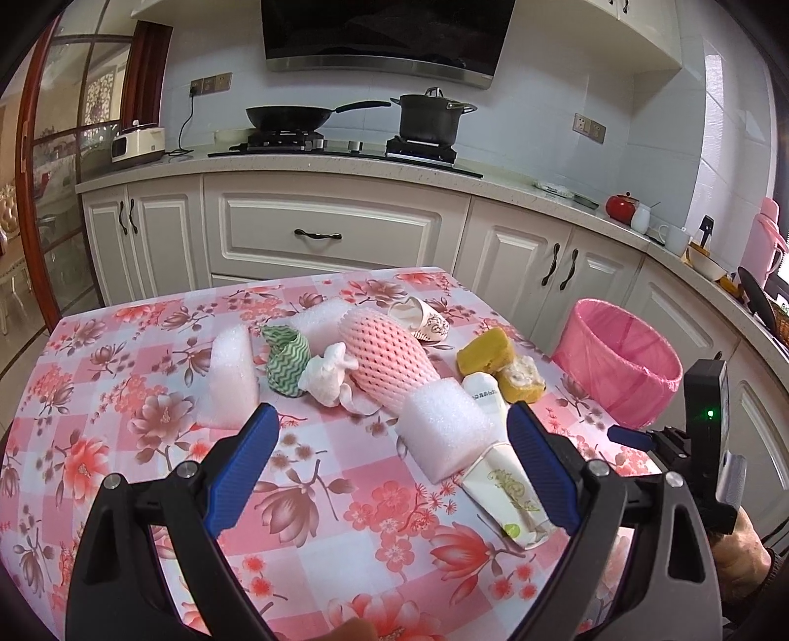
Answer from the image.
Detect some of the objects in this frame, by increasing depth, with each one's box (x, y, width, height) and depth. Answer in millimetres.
white foam block: [396, 378, 106, 106]; 222 mm
crushed paper cup: [461, 443, 95, 106]; 223 mm
white foam block: [206, 325, 53, 104]; 225 mm
white crumpled tissue: [298, 342, 83, 74]; 263 mm
crushed paper cup: [261, 325, 50, 73]; 271 mm
pink foam fruit net: [339, 308, 101, 106]; 288 mm
pink trash bin: [552, 299, 131, 130]; 315 mm
yellow sponge: [495, 356, 51, 48]; 328 mm
white foam block: [268, 297, 86, 59]; 334 mm
yellow sponge: [456, 327, 59, 50]; 338 mm
crushed paper cup: [389, 297, 60, 46]; 384 mm
black cooking pot: [391, 87, 86, 59]; 755 mm
black frying pan: [246, 100, 145, 32]; 761 mm
red kettle: [605, 192, 35, 33]; 881 mm

